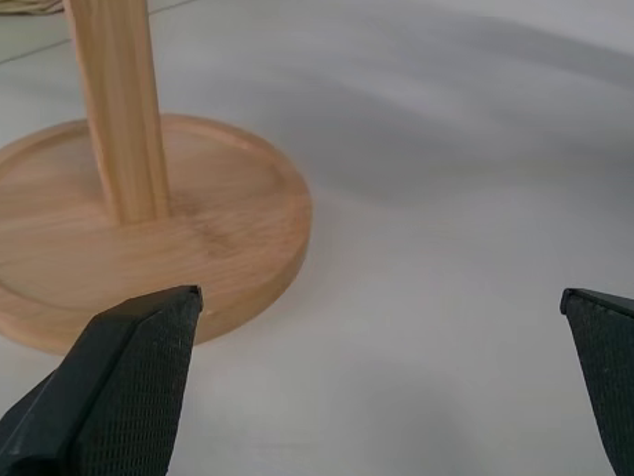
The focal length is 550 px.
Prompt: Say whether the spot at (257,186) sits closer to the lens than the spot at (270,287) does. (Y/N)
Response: N

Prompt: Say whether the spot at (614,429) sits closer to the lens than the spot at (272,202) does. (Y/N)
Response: Y

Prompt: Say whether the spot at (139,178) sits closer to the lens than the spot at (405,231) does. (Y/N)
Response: Y

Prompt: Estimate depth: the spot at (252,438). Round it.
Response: 0.15 metres, roughly.

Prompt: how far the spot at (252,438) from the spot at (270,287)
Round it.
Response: I get 0.05 metres.

